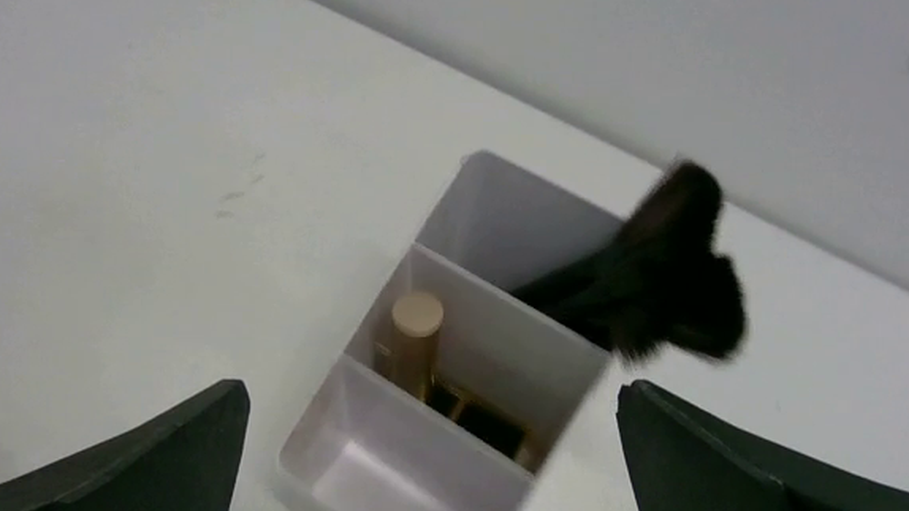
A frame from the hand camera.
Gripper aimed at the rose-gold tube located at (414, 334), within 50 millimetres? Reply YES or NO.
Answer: NO.
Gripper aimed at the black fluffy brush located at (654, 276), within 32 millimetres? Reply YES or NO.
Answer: NO.
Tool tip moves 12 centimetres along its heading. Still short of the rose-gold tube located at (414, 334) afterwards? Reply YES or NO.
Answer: NO.
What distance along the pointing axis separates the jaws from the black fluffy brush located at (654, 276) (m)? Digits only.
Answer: 0.062
